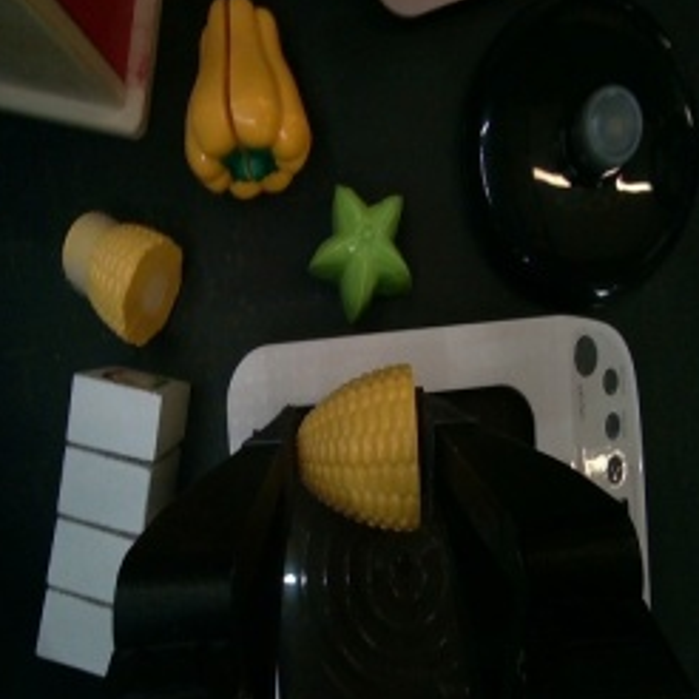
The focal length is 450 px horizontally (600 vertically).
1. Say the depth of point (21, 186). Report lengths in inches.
8.6 inches
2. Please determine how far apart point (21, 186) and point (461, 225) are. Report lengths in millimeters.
219 millimeters
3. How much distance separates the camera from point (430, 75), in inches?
8.7 inches
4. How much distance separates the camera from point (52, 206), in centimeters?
21.8 centimeters
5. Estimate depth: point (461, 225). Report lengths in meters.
0.220 meters
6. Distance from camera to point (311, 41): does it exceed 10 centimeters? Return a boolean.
true
